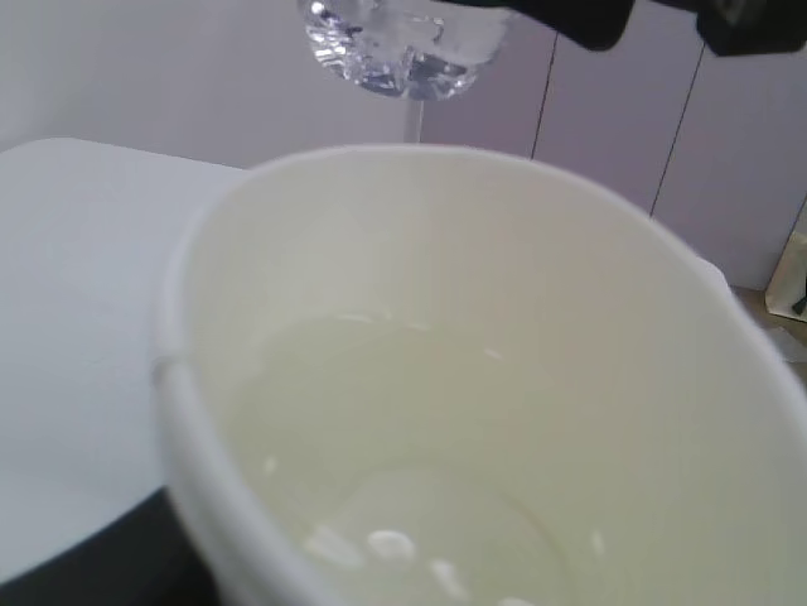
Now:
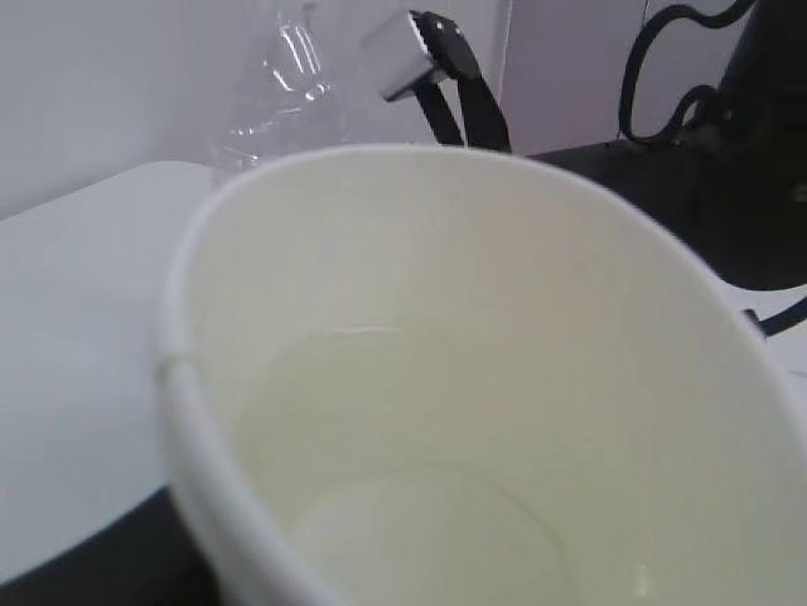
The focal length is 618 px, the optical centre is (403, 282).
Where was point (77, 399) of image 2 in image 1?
out of view
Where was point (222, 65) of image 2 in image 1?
[118, 36]
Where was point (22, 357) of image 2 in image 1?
out of view
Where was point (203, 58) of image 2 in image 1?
[96, 28]
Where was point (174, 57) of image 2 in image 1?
[62, 26]
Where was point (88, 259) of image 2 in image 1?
out of view
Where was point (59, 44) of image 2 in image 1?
out of view
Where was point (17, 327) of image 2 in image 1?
out of view
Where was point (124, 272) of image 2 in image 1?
[0, 257]
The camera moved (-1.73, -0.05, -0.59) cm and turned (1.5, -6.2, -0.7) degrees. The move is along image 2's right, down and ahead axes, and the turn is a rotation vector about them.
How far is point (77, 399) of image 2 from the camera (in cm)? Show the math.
Match in image 1: out of view, so can't triangulate
Estimated depth: about 28.9 cm
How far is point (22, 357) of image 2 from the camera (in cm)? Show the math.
Match in image 1: out of view, so can't triangulate
Estimated depth: about 31.4 cm
